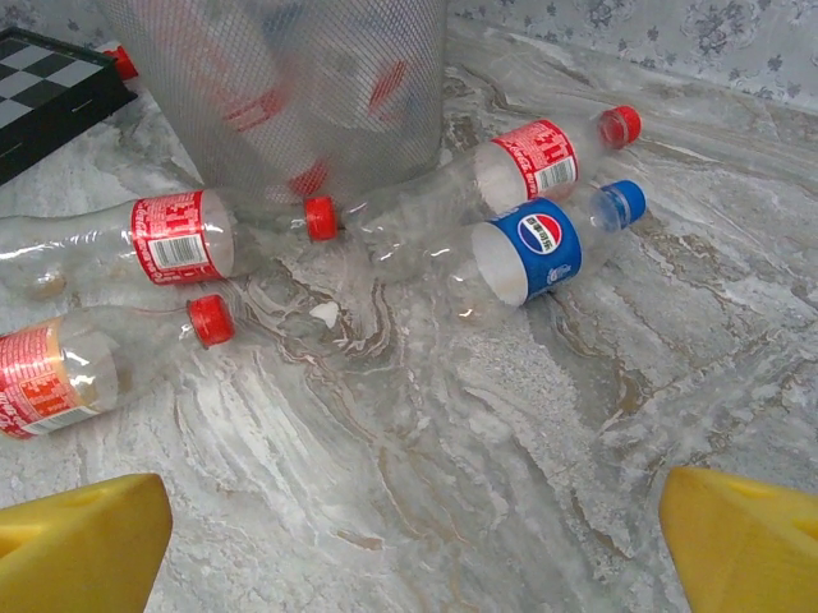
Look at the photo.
In the camera's view, which direction should the gripper travel to reach the white bottle seen at (x=74, y=367), right or left?
Answer:
Left
Suppose you trimmed away the right half of the picture. Would most of the white bottle seen at (x=74, y=367) remain?
Answer:
Yes
